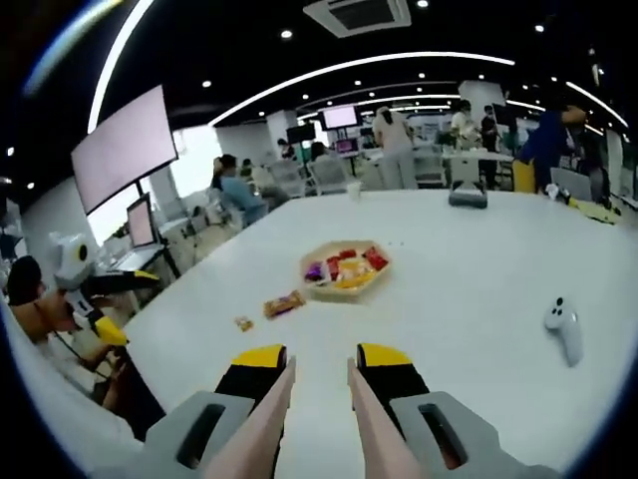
In three-dimensional space, how far apart are point x=293, y=209 and point x=206, y=221, in cm? Roughly is fine.
Answer: Around 419 cm
In three-dimensional space, how far apart are point x=256, y=281 and point x=165, y=191, in cm? Roughly is fine.
Answer: Around 477 cm
In three-dimensional space, how far apart are point x=255, y=112 and point x=316, y=250, in cm? Roughly is fine.
Answer: Around 623 cm
Where along the depth axis is point x=256, y=281, counting from the camera, in cm? Roughly is fine.
Answer: Around 53 cm
the camera and point x=265, y=343 more than 50 cm apart? Yes or no?
Answer: No
What distance is point x=293, y=209 from the camera at, in cm? Roughly is fine.
Answer: Around 109 cm
How far back from the lens is point x=206, y=221, in cm? Roughly is fine.
Answer: Around 439 cm
